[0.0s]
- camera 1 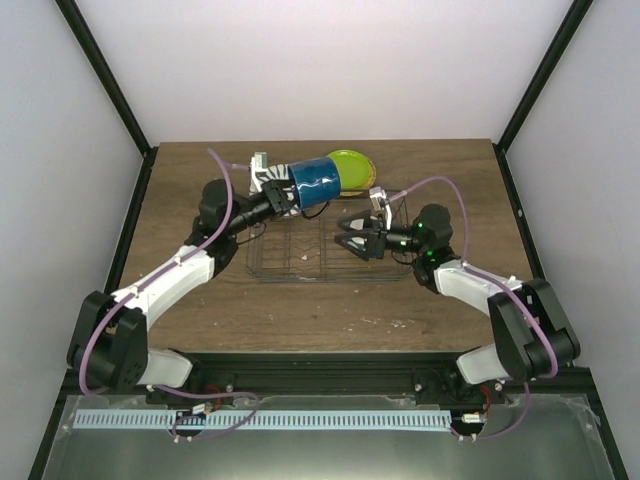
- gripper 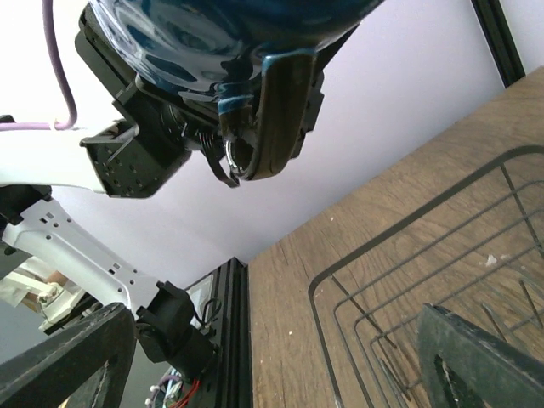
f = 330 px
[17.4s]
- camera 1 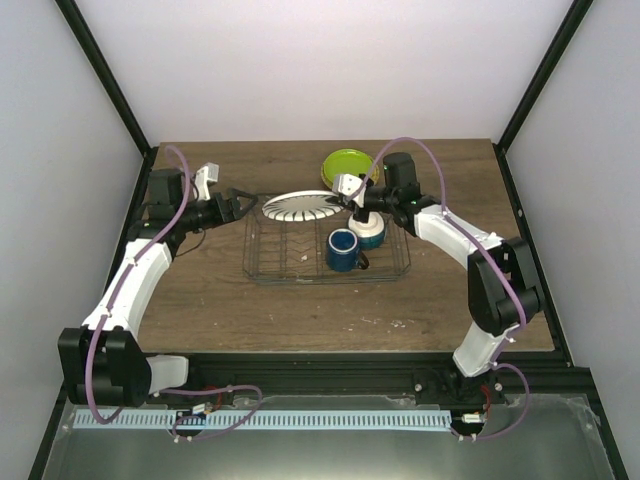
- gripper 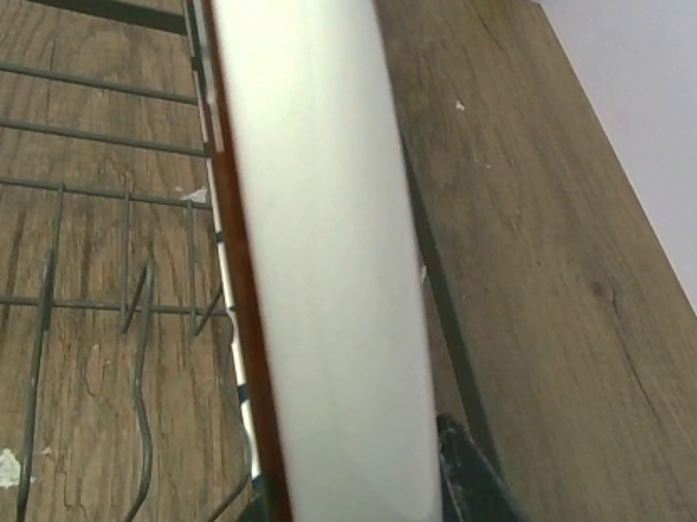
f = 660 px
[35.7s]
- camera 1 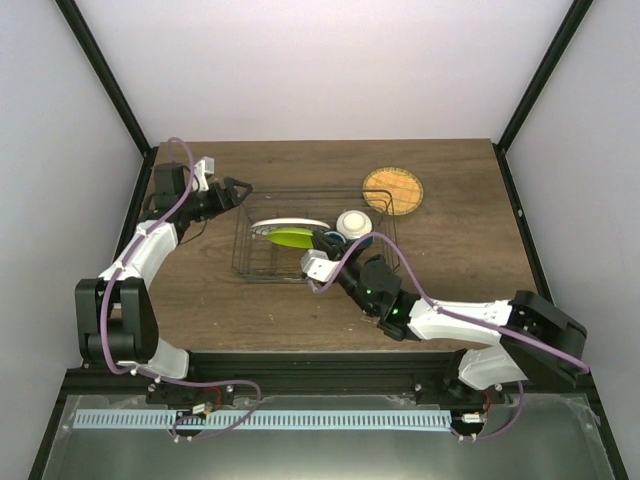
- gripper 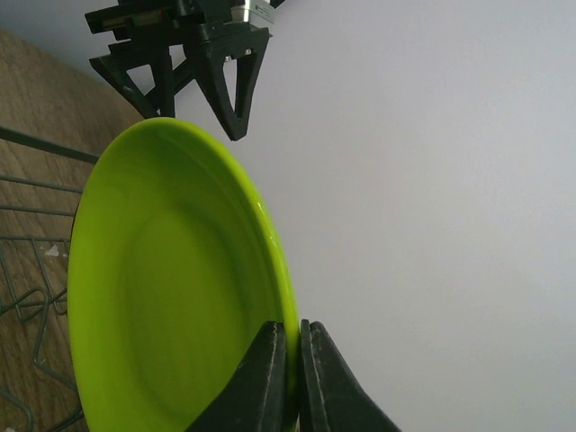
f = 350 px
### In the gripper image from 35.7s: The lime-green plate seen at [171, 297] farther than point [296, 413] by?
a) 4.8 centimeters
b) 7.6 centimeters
b

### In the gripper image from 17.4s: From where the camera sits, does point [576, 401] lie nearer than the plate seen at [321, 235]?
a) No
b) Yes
a

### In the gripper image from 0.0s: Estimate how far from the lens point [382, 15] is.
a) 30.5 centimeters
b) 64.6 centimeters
b

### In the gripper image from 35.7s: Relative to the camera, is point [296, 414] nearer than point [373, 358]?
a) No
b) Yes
b

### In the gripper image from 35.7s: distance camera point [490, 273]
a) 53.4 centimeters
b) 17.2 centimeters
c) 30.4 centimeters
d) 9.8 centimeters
a

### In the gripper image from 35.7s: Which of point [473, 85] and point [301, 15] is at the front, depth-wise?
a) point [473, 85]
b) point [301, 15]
a

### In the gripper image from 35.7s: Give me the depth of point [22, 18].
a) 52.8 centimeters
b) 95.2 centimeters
a

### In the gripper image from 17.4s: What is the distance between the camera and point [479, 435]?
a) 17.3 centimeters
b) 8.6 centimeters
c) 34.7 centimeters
c

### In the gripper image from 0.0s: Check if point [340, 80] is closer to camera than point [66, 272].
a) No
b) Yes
a

